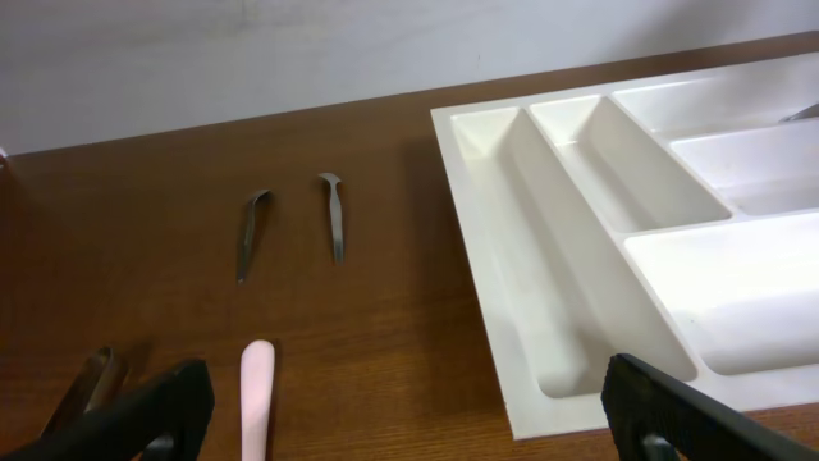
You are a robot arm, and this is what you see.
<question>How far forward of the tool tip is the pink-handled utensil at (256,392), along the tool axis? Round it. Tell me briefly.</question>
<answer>Something like 11 centimeters.</answer>
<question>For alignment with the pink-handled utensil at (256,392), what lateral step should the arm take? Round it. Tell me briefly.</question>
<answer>Roughly 9 centimeters left.</answer>
